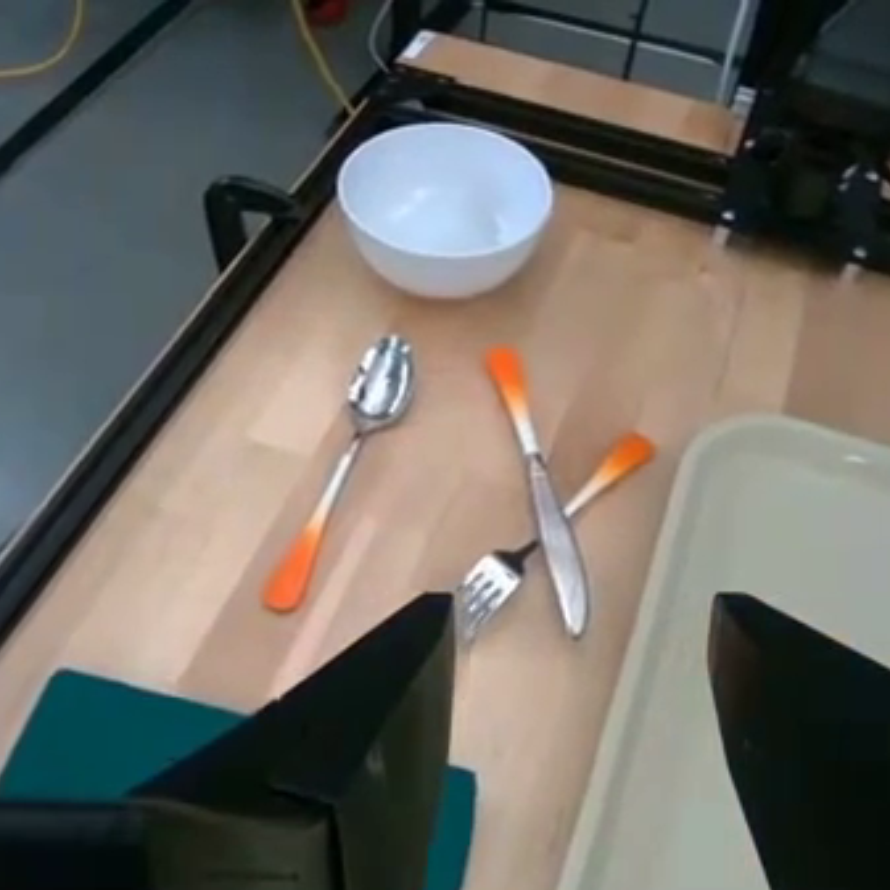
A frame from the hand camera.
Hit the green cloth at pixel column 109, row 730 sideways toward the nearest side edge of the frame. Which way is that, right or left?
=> Left.
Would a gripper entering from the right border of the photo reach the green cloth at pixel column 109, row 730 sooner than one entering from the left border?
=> No.
